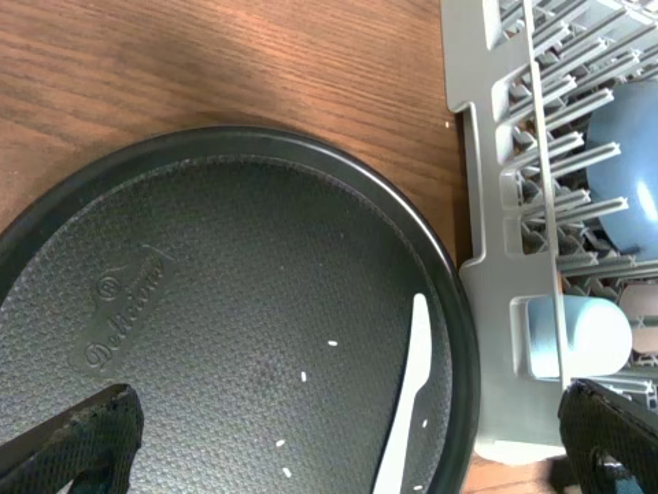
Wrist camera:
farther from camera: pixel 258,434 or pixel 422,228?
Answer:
pixel 422,228
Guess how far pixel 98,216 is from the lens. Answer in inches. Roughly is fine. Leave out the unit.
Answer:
11
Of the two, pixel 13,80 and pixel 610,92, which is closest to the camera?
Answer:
pixel 13,80
